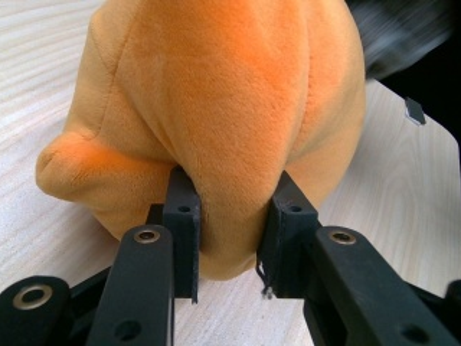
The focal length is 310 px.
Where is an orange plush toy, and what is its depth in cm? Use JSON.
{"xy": [218, 108], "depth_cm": 7.8}
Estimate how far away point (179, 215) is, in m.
0.075
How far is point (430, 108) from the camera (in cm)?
43.0
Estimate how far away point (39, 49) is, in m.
0.208
